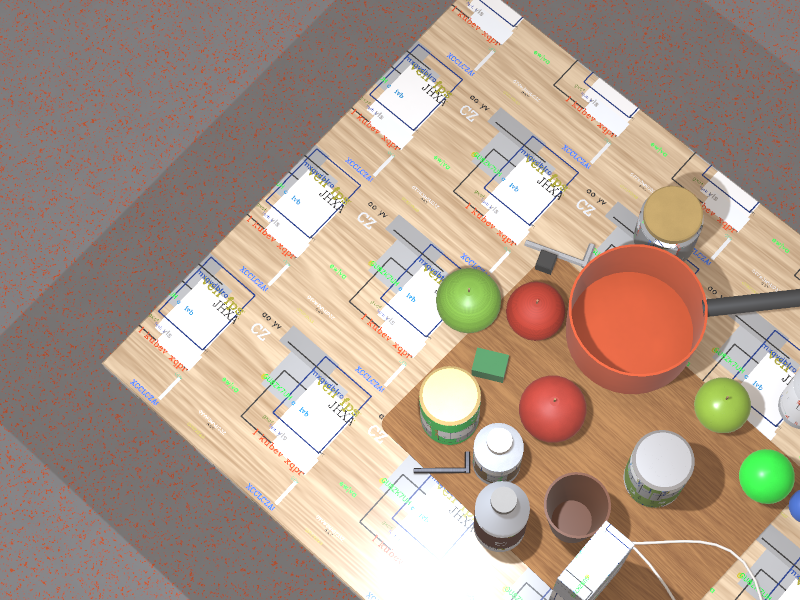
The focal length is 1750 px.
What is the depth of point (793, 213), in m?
2.948
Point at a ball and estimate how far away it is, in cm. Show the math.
Location: (766, 476)
Edge pixels: (747, 457), (785, 495)
Size in the image = √((785 − 747)² + (495 − 457)²) = 54 px
Real size ≈ 6.4 cm
Distance = focal length × real size / size in the image = 1750 × 6.4 / 54 = 207.4 cm
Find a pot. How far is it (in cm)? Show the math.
Location: (646, 317)
Edge pixels: (659, 388), (693, 272)
Size in the image = √((693 − 659)² + (388 − 272)²) = 121 px
Real size ≈ 15.0 cm
Distance = focal length × real size / size in the image = 1750 × 15.0 / 121 = 216.9 cm
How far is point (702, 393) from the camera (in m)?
2.153
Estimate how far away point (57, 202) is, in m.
2.987
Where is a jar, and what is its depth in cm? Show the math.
Location: (670, 221)
Edge pixels: (660, 248), (682, 187)
Size in the image = √((682 − 660)² + (248 − 187)²) = 65 px
Real size ≈ 8.1 cm
Distance = focal length × real size / size in the image = 1750 × 8.1 / 65 = 218.1 cm
